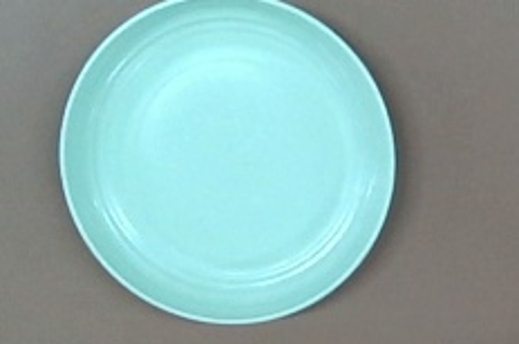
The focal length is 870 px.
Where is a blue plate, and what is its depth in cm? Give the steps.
Position in the image: (229, 139)
Edge pixels: (108, 39), (345, 276)
Size in pixels = sqrt((345 - 108)^2 + (276 - 39)^2) = 335 px
Actual size: about 19.7 cm
Distance = focal length * actual size / size in pixels = 870 * 19.7 / 335 = 51.2 cm
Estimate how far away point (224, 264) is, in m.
0.546
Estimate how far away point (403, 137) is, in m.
0.534
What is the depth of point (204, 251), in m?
0.544
